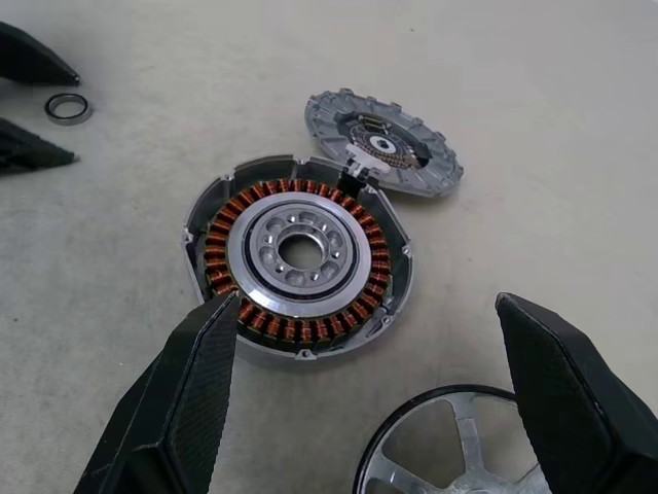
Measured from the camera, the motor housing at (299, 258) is 148 mm away.
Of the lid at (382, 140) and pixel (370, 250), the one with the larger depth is the lid at (382, 140).
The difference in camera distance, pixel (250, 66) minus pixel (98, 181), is 73 mm.
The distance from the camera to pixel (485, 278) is 176 mm.
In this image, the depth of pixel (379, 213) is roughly 158 mm.
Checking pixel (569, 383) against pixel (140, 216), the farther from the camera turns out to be pixel (140, 216).
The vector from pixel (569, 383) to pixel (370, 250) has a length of 86 mm.
